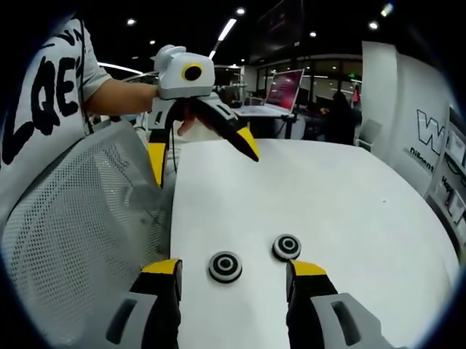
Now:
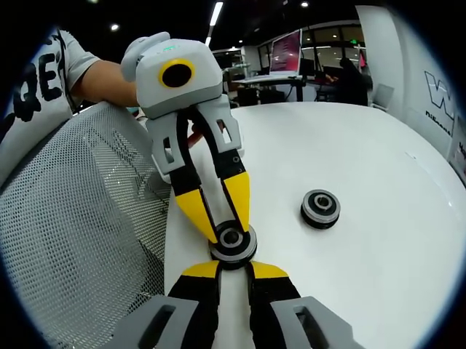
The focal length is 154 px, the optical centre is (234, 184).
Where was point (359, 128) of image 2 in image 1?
[336, 172]
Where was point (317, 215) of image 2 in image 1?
[283, 253]
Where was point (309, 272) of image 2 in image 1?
[274, 290]
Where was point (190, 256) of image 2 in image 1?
[191, 273]
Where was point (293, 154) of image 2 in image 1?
[273, 198]
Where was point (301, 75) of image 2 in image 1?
[293, 114]
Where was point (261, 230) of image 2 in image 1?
[243, 259]
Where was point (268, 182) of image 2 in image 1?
[250, 222]
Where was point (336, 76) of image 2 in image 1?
[328, 108]
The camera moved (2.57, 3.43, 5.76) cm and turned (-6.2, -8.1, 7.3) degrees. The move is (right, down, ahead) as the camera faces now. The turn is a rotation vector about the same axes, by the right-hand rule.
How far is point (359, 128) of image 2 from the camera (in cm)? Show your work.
In image 1: (336, 172)
Lens distortion: too large to triangulate
Depth ≈ 31.8 cm
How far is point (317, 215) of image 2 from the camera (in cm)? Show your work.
In image 1: (283, 253)
Lens distortion: too large to triangulate
Depth ≈ 12.8 cm
